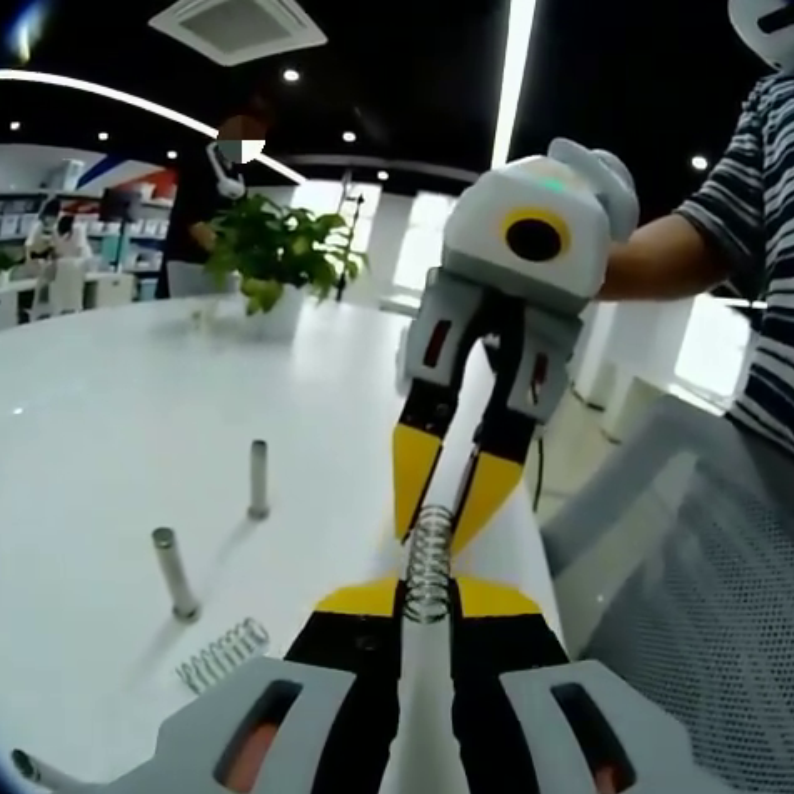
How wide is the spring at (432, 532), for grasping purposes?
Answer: About 1.6cm.
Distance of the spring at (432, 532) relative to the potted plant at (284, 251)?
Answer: About 69.3cm.
